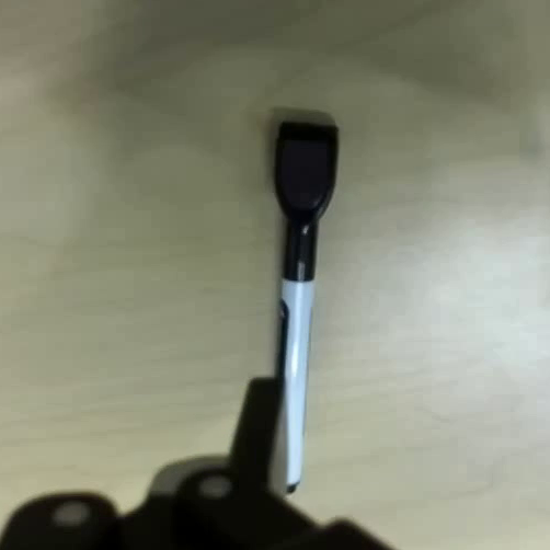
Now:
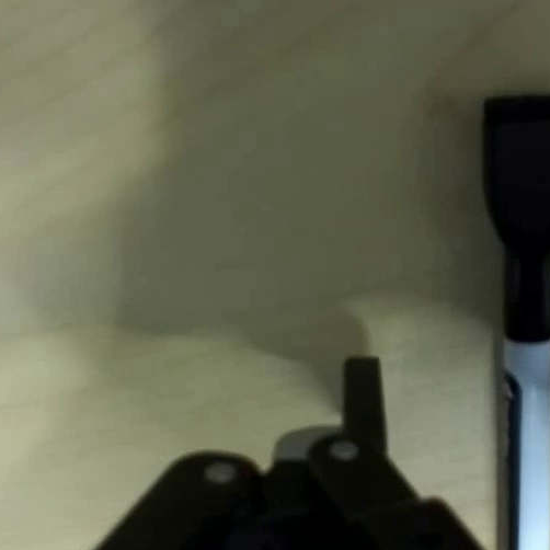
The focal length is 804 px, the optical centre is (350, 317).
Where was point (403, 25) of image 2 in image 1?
[234, 69]
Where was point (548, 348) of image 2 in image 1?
[310, 287]
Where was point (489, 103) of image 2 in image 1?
[282, 125]
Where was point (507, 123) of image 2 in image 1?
[290, 140]
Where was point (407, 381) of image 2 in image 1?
[217, 302]
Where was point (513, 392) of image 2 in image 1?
[285, 315]
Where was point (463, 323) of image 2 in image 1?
[257, 265]
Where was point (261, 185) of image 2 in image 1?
[132, 158]
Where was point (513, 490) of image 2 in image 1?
[280, 381]
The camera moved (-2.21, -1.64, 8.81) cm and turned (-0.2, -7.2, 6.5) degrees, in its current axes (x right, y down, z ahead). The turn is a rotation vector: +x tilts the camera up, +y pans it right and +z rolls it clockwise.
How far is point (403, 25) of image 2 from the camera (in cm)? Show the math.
Match in image 1: (234, 69)
Lens distortion: small
Without the rotation = (234, 69) rotated by (0.2, 7.2, -6.5) degrees = (308, 78)
Parallax in x = 308 - 403 = -95 px
Pixels from centre = 308 - 350 = -42 px
Depth = (focal length · move right - pixels from centre · move ahead) / parallax = (804 · (-2.21) - (-42) · 8.81) / (-95) = (-1776.84 - (-370.02)) / (-95) = -1406.82 / (-95) = 14.8 cm
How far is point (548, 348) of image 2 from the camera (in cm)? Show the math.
Match in image 1: (310, 287)
Lens distortion: small
Without the rotation = (310, 287) rotated by (0.2, 7.2, -6.5) degrees = (408, 283)
Parallax in x = 408 - 548 = -140 px
Pixels from centre = 408 - 350 = 58 px
Depth = (focal length · move right - pixels from centre · move ahead) / parallax = (804 · (-2.21) - 58 · 8.81) / (-140) = (-1776.84 - 510.98) / (-140) = -2287.82 / (-140) = 16.3 cm
